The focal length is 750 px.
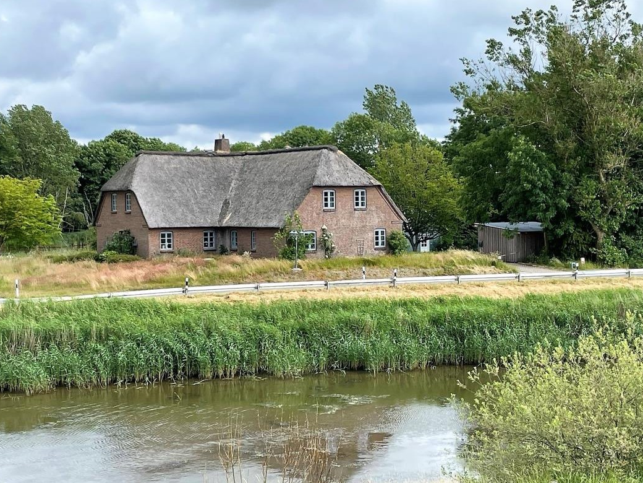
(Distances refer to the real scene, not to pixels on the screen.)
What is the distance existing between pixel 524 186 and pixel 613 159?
14.2 feet

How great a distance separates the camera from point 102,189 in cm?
4523

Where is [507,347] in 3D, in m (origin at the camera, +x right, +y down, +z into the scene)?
(5.49, 3.11, 22.11)

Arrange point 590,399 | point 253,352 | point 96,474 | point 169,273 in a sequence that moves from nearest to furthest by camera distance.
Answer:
point 590,399 < point 96,474 < point 253,352 < point 169,273

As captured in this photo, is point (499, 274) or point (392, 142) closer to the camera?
point (499, 274)

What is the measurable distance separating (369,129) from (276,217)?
25.1 m

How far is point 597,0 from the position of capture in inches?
1427

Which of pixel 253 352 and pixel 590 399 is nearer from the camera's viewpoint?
pixel 590 399

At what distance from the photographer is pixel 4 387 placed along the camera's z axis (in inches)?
756

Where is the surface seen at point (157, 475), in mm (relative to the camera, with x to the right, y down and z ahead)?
(-3030, 4319, 13773)

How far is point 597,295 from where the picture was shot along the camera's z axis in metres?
25.6

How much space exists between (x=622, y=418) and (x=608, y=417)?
0.61ft

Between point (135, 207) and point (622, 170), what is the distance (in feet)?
85.5

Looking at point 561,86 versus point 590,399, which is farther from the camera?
point 561,86

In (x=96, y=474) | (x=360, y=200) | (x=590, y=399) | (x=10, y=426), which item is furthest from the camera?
(x=360, y=200)

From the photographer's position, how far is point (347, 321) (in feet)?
73.4

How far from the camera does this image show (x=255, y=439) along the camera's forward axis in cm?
1586

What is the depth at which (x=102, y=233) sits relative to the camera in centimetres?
4567

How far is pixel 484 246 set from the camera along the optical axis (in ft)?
144

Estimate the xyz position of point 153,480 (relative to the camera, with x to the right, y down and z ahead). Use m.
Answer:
(-3.06, 4.34, 13.54)

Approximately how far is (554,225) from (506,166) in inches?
168

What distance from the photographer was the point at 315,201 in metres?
40.7

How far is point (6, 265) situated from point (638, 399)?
33289 millimetres
